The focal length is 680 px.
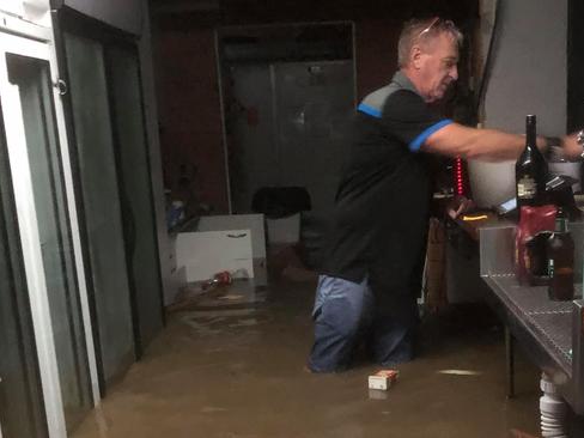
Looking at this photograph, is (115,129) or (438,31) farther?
(115,129)

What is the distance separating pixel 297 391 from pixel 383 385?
0.34m

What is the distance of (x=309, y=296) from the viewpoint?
401 centimetres

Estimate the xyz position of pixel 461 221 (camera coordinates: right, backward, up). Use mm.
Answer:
(622, -2461, -11)

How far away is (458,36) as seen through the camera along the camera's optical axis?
99.6 inches

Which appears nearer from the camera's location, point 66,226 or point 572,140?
point 572,140

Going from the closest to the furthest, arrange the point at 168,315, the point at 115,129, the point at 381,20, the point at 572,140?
the point at 572,140 → the point at 115,129 → the point at 168,315 → the point at 381,20

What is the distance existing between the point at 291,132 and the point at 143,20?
252 cm

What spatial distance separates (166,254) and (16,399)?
170 centimetres

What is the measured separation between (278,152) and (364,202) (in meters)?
3.36

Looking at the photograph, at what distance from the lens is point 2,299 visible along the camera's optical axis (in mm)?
2180

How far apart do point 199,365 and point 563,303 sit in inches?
71.3

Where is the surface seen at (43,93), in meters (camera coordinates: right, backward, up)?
(-0.86, -2.40, 0.43)

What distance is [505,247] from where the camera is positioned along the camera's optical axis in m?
1.96

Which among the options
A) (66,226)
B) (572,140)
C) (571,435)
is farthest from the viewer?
(66,226)

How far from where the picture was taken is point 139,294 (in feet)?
10.9

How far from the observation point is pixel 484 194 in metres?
2.58

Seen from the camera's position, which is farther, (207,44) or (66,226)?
(207,44)

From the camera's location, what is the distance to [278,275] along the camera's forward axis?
4.53 m

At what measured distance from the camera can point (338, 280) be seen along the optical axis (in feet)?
8.85

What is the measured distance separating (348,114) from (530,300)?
166 inches

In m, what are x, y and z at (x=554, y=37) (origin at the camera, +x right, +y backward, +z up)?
(1.22, -3.09, 0.84)

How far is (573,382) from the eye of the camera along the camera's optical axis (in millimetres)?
1186
